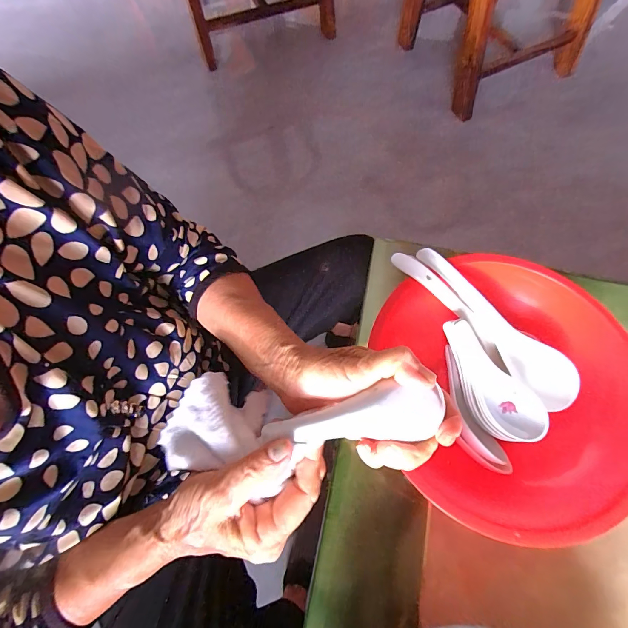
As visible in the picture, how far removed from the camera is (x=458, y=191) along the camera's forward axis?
1204 millimetres

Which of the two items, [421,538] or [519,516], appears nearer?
[519,516]

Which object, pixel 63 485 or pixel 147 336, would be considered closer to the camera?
pixel 63 485

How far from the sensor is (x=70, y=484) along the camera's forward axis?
232 mm

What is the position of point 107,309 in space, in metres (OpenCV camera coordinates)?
(-0.150, -0.003, 0.251)

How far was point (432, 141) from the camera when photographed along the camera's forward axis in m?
1.254

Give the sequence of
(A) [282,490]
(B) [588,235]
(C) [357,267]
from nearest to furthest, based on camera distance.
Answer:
1. (A) [282,490]
2. (C) [357,267]
3. (B) [588,235]

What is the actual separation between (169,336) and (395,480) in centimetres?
25.5

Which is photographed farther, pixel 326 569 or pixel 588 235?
pixel 588 235

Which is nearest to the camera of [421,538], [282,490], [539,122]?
[282,490]

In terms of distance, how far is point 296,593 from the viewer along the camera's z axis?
0.656 metres

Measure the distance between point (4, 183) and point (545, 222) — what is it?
1.314 meters

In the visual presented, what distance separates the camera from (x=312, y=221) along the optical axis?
3.484 feet

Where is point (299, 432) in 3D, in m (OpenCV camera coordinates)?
(-0.009, 0.075, 0.218)

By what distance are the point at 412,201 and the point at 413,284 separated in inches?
39.22

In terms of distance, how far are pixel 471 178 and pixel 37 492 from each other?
1.358 m

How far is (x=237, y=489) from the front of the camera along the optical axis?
0.206 meters

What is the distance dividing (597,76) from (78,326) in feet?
5.975

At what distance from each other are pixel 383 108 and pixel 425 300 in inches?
49.57

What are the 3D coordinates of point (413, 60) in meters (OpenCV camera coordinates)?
(0.397, -1.013, 1.378)

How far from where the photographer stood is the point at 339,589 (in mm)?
308

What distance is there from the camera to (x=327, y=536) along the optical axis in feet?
1.074

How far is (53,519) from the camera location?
22.7 centimetres
